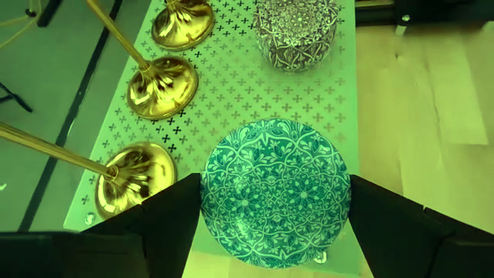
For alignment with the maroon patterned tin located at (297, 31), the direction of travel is right.
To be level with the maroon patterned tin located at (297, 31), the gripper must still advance 9.1 centimetres.
